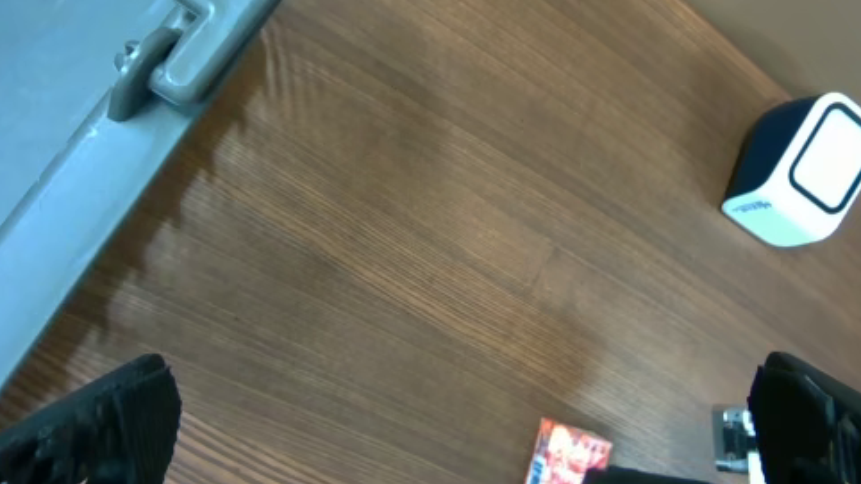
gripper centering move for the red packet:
7.8 centimetres right / 31.0 centimetres down
